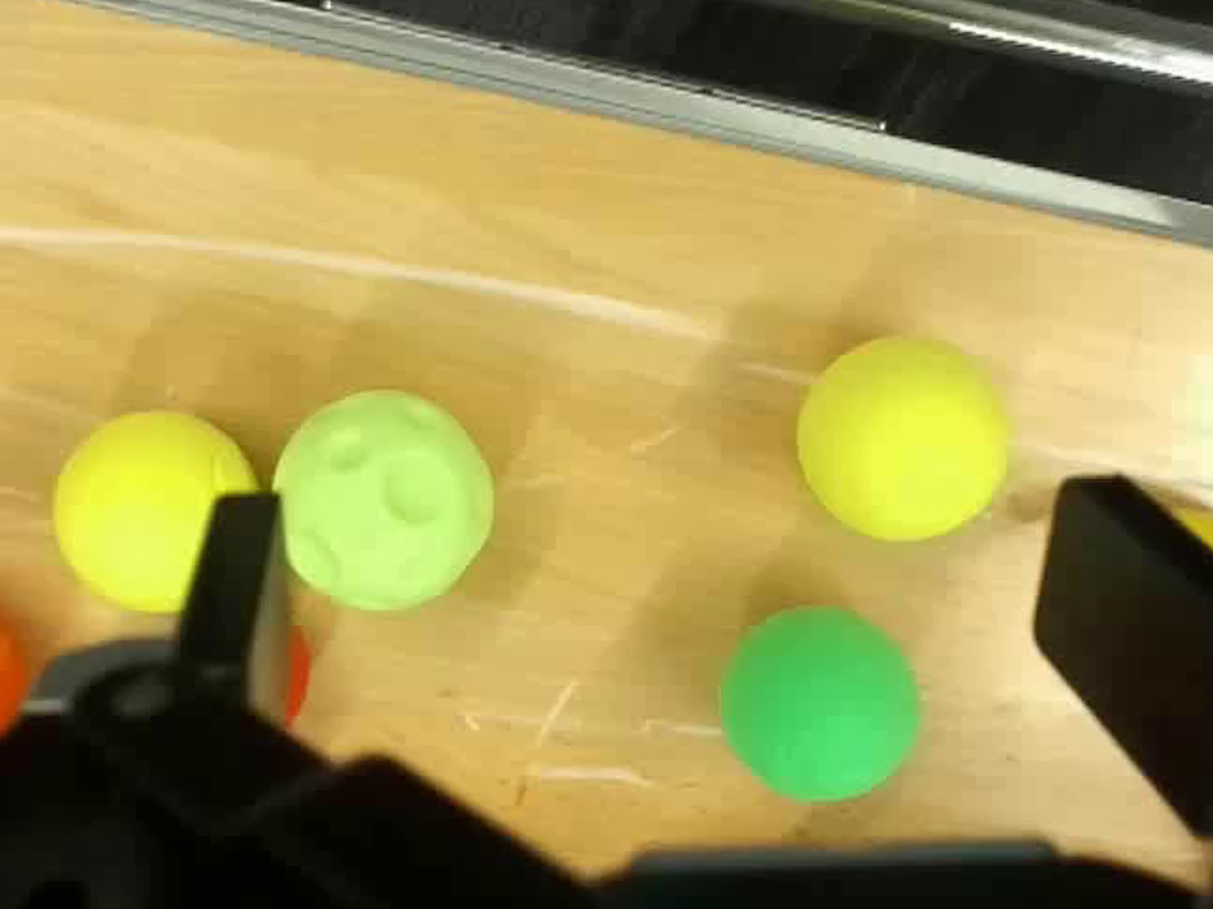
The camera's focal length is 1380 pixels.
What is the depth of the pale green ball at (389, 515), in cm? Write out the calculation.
Physical size ≈ 6.5 cm
Endpoints: (364, 391), (409, 610)
Size in pixels = √((409 − 364)² + (610 − 391)²) = 224 px
Distance = focal length × physical size / size in pixels = 1380 × 6.5 / 224 = 40.0 cm
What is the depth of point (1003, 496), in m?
0.427
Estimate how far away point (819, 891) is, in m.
0.089
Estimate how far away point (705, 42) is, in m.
1.122
